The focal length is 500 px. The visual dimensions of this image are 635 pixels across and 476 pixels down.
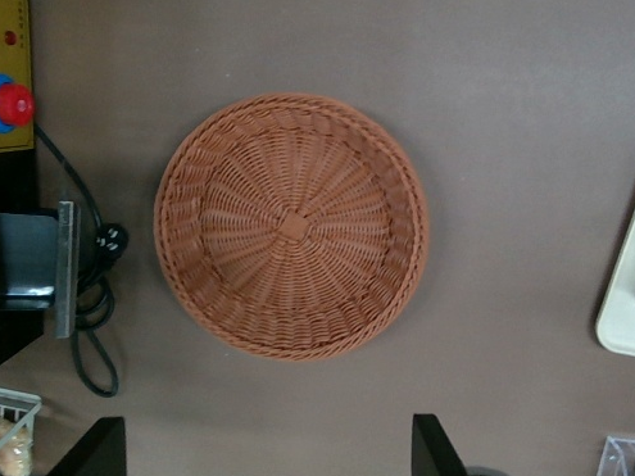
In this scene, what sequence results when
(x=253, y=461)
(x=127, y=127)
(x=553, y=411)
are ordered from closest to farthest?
(x=127, y=127) → (x=553, y=411) → (x=253, y=461)

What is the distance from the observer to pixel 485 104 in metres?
0.533

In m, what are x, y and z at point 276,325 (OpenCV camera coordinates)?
(-0.047, 0.100, 0.581)

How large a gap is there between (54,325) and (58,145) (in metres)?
0.222

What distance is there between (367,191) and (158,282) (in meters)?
0.275

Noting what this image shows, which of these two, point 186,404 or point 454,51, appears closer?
point 454,51

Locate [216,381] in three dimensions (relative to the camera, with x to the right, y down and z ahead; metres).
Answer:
(-0.127, 0.181, 0.638)

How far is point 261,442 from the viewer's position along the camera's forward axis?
2.152 ft

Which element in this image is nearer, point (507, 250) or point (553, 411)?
point (507, 250)

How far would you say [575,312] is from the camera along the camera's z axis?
584mm

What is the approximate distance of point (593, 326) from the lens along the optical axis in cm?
58.7

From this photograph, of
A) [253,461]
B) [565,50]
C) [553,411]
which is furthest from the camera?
[253,461]

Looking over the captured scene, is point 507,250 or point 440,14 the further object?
point 507,250

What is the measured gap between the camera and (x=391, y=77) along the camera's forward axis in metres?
0.532

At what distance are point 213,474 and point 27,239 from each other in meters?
0.380

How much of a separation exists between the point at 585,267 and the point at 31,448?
2.427 ft

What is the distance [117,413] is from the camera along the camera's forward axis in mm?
659

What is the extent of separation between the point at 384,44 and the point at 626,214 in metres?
0.337

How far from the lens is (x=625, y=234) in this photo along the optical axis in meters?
0.558

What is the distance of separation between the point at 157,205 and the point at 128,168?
7.8cm

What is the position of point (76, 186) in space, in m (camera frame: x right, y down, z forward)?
(-0.279, -0.060, 0.586)

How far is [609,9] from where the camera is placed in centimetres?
50.0

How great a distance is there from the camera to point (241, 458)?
2.178ft
